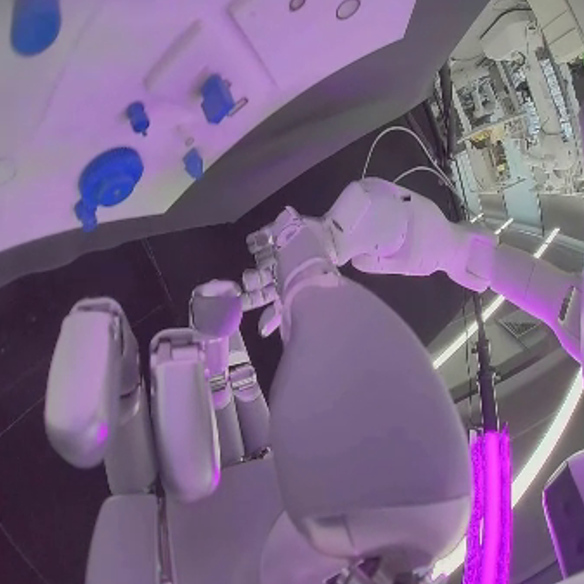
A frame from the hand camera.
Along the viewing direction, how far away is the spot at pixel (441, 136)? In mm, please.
601
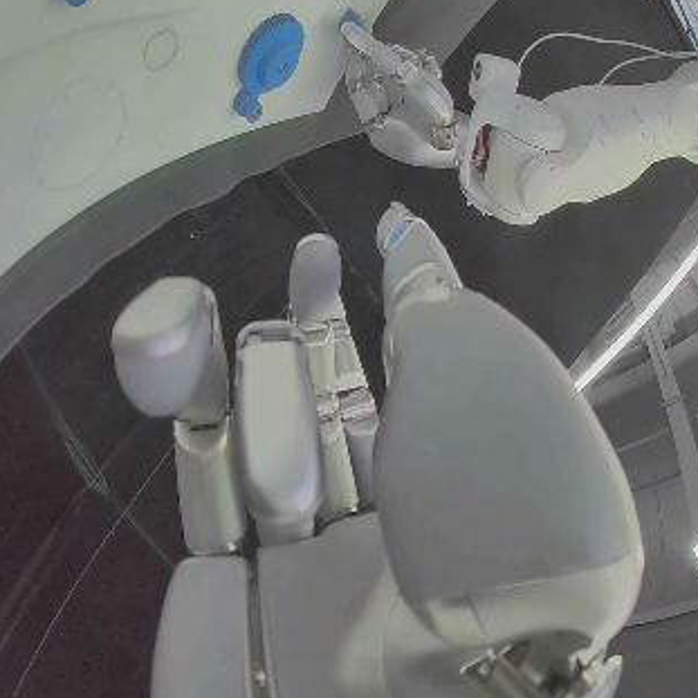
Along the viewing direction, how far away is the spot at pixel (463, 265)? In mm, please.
1033
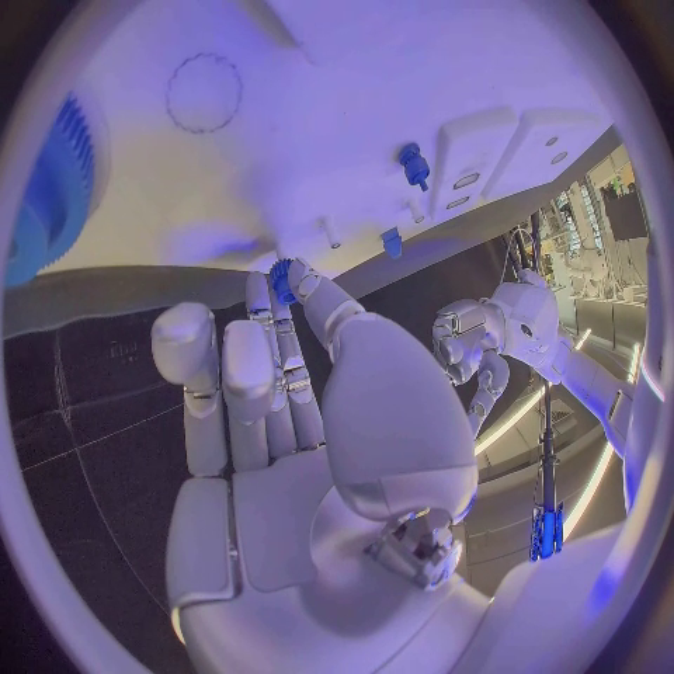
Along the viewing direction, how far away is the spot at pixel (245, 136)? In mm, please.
51
